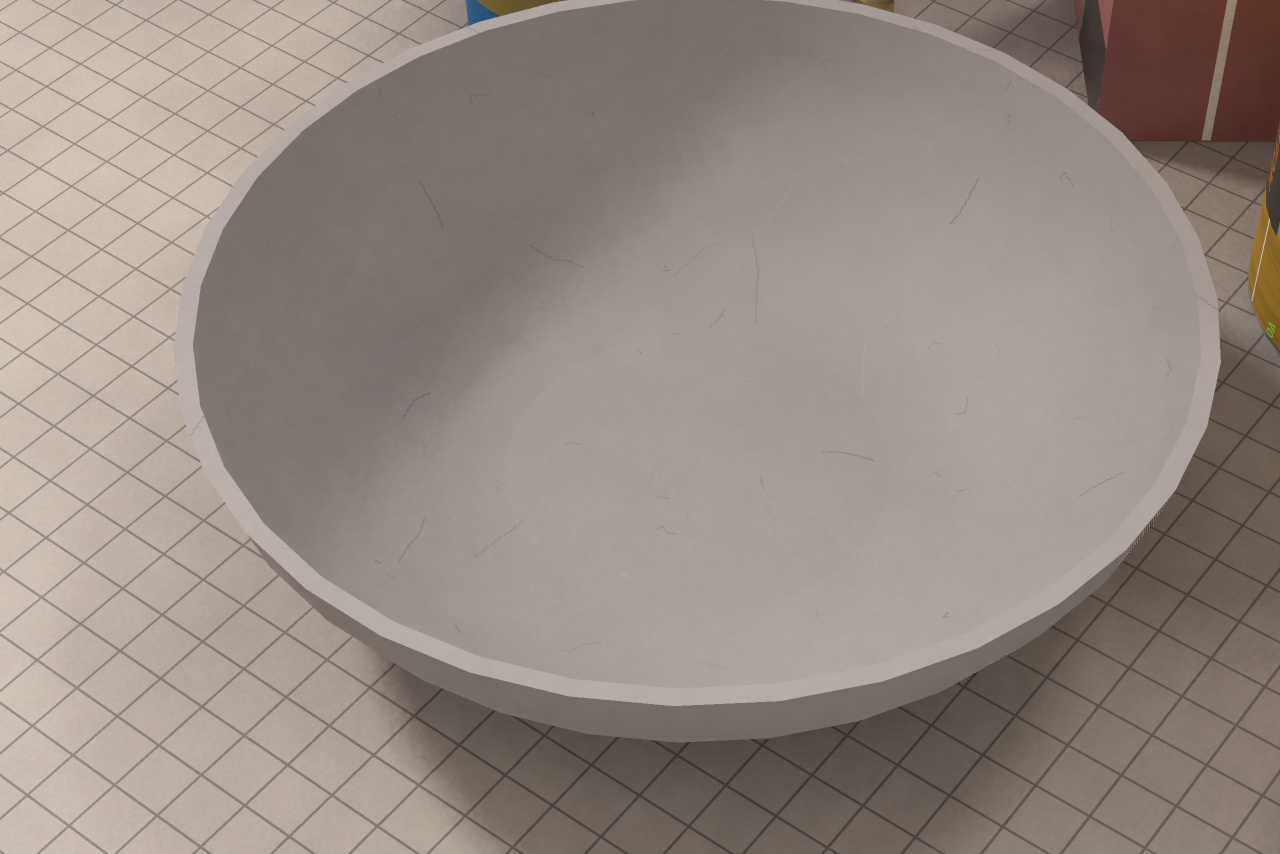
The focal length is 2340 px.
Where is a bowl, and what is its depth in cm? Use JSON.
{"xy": [697, 361], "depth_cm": 41.8}
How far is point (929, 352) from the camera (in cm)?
41.4
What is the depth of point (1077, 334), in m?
0.397
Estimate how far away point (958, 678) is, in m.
0.328
